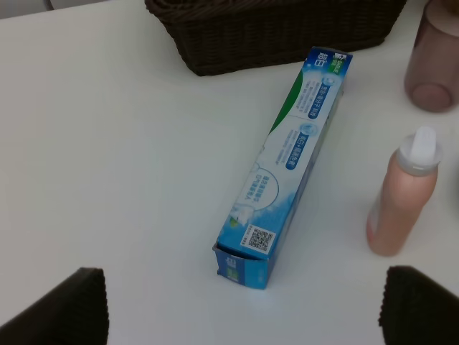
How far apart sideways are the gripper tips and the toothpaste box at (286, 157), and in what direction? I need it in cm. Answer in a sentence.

The side offset from the fingertips to the toothpaste box at (286, 157) works out to 4.1 cm right.

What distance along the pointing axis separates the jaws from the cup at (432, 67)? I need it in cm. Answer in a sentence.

For the fingertips to be even with the cup at (432, 67), the arm must advance 31.6 cm.

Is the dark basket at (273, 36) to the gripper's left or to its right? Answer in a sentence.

The lateral correction needed for the dark basket at (273, 36) is to the right.

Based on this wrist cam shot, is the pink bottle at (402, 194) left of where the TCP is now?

No.

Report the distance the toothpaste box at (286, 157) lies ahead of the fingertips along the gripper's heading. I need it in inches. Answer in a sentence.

Moving straight along its axis, the tool tip reaches the level of the toothpaste box at (286, 157) after 9.1 in.

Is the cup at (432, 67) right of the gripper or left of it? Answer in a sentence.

Compared with the jaws, the cup at (432, 67) is off to the right.

